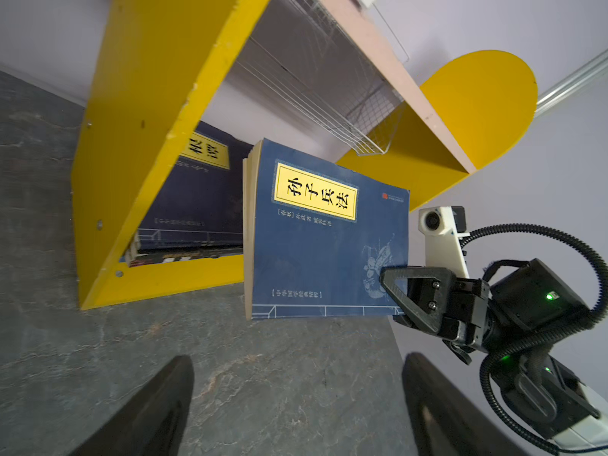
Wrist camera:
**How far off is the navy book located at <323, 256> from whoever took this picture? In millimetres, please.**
Somewhere near 229 millimeters.

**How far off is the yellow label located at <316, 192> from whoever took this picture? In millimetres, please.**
Somewhere near 230 millimeters.

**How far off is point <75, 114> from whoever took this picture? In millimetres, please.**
Somewhere near 424 millimeters.

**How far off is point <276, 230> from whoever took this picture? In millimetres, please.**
Somewhere near 203 millimeters.

